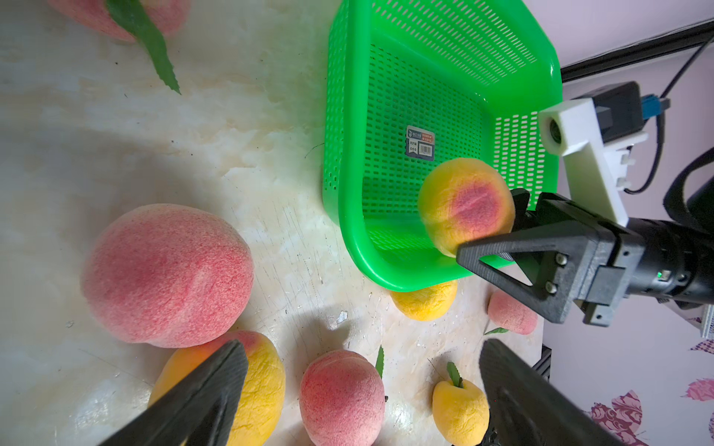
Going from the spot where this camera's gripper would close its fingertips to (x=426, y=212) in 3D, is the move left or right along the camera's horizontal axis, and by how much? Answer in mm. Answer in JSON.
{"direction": "right", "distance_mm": 53}

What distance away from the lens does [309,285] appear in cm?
23.7

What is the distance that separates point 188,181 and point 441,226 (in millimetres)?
186

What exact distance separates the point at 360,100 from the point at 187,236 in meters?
0.114

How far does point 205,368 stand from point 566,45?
34.58 inches

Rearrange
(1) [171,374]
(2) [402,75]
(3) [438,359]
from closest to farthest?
(1) [171,374] < (2) [402,75] < (3) [438,359]

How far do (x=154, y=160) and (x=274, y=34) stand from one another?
12.9 centimetres

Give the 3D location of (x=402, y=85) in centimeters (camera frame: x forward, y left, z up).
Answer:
(28.4, -4.9, 13.8)

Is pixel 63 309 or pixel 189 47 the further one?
pixel 189 47

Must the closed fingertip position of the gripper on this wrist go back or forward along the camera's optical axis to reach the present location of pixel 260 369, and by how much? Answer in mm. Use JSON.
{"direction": "forward", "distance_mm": 62}

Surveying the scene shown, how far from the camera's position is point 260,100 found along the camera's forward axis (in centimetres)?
19.9

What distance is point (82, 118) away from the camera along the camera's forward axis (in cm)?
14.2

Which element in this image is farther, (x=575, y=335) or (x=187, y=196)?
(x=575, y=335)

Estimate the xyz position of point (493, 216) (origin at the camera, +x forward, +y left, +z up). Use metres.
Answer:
(0.186, -0.100, -0.001)

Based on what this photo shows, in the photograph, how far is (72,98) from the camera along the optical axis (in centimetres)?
13.9

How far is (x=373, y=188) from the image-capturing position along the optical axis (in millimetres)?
268

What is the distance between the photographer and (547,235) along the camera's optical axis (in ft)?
0.559

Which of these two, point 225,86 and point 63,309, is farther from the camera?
point 225,86

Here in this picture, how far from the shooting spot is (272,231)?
0.212 metres

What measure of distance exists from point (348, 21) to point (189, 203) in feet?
0.499

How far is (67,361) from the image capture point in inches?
5.70

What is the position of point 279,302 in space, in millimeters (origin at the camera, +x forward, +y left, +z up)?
(220, 70, -72)

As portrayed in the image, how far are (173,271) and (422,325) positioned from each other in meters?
0.315

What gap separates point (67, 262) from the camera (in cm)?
14.2

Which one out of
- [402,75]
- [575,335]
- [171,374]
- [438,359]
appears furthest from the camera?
[575,335]

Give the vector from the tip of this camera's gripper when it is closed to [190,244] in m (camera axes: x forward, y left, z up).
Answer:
(0.027, 0.083, 0.037)

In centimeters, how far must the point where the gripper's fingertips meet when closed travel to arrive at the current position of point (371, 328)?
20.8
